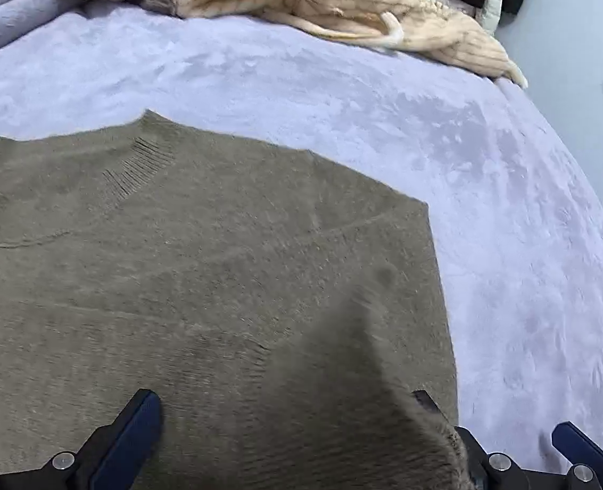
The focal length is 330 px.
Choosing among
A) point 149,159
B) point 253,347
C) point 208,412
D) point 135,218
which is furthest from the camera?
point 149,159

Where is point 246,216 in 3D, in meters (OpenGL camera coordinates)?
(-0.028, 0.015, -0.170)

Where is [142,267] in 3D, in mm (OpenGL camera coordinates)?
(-74, -9, -141)

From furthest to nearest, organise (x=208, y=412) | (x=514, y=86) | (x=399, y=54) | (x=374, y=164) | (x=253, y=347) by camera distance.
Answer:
1. (x=514, y=86)
2. (x=399, y=54)
3. (x=374, y=164)
4. (x=253, y=347)
5. (x=208, y=412)

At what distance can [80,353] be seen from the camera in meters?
0.112

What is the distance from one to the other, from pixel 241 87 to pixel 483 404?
0.269m

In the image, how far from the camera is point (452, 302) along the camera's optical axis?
0.612ft

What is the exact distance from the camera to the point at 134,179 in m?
0.165

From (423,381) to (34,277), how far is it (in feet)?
0.646

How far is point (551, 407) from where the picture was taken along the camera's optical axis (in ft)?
0.533

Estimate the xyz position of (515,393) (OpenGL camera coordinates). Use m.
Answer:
(0.140, -0.087, -0.163)

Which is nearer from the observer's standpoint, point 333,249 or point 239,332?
point 239,332

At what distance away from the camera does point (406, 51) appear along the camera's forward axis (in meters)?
0.423

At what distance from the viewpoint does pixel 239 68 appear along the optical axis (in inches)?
9.48

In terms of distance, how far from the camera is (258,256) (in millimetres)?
158

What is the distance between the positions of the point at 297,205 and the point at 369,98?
0.155 metres

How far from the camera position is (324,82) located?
0.851 feet

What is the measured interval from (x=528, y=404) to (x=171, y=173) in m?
0.263

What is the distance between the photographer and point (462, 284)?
19.7cm

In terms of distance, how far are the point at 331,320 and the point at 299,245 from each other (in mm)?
43

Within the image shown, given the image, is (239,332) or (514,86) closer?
(239,332)

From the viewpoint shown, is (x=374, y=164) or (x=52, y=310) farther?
(x=374, y=164)

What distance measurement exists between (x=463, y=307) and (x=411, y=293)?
2.00 inches
